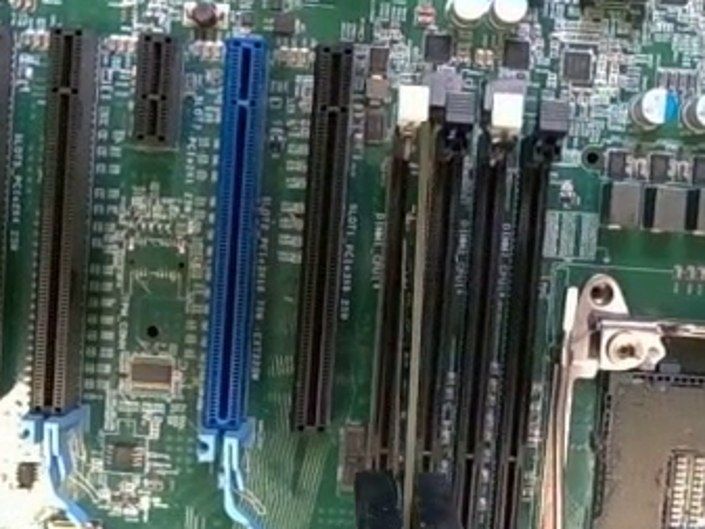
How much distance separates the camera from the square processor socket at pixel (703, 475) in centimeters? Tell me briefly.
Maybe 20.0 cm.
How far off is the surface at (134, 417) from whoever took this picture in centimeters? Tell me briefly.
I'd estimate 19.8 cm.
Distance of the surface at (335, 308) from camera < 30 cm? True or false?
true
